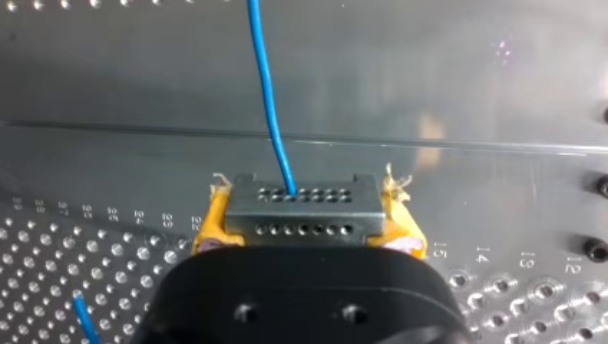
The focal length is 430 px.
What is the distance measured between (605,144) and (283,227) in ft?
0.50

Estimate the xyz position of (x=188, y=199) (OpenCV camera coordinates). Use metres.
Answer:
(-0.068, 0.014, 0.256)

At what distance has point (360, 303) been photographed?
7.5cm

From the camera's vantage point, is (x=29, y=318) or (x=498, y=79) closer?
(x=498, y=79)

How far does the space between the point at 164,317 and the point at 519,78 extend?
0.581 ft

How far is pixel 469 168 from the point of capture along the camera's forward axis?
8.01 inches

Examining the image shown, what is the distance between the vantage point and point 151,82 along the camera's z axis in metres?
0.24

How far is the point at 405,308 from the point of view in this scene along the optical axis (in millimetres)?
74

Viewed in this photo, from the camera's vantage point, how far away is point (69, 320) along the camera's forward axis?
0.32m

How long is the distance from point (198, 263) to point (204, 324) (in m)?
0.01

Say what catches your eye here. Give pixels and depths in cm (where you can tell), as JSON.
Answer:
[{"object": "connector", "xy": [300, 205], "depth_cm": 11.9}, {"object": "cable", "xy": [270, 93]}]

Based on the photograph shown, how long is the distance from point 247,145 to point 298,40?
6.2 cm

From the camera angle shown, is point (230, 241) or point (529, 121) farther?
point (529, 121)

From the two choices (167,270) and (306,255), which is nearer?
(306,255)

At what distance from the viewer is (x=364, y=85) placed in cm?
20.7

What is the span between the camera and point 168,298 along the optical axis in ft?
0.25

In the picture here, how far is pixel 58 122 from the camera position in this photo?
0.27 meters

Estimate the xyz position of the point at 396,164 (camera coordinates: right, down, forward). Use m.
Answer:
(0.047, -0.007, 0.213)
